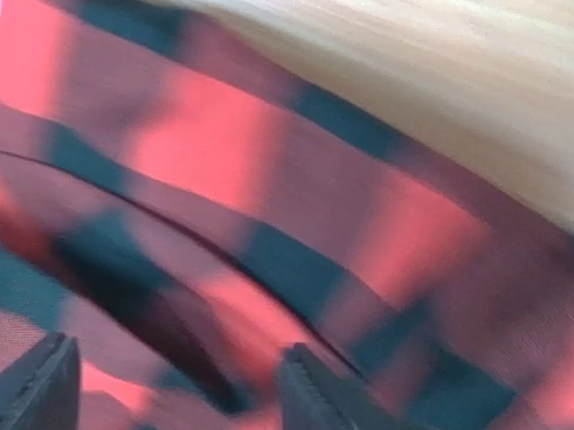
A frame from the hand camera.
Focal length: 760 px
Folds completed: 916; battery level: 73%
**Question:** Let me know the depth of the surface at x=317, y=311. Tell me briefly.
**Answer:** I'd estimate 253 millimeters.

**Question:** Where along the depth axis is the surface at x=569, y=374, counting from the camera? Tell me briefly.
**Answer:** It's 247 millimeters away.

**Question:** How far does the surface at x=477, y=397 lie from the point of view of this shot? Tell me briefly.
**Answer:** Looks like 252 millimeters.

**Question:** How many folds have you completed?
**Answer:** You have completed 916 folds.

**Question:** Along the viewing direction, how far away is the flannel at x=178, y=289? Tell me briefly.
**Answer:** It's about 263 millimeters away.

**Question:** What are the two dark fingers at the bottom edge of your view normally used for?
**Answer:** They are normally used for gripping and holding objects.

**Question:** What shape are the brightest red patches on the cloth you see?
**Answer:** Roughly rectangular

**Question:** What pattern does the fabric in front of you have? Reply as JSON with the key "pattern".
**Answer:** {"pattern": "plaid"}

